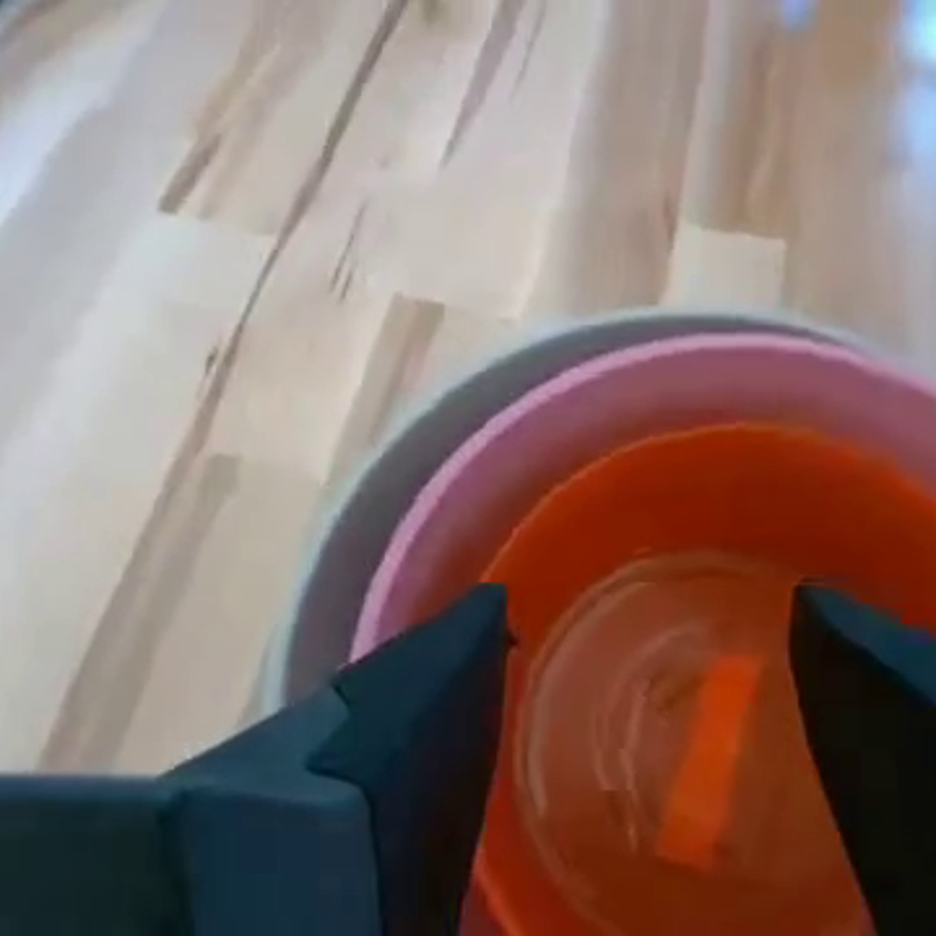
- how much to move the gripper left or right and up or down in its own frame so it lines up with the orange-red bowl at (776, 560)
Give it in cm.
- The gripper should go 3.7cm to the right and 3.1cm down.
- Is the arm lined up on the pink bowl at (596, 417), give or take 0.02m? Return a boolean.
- True
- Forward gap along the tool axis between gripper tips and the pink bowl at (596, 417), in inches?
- Looks like 2.9in.
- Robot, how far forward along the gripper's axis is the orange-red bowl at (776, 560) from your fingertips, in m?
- 0.084m from the fingertips.
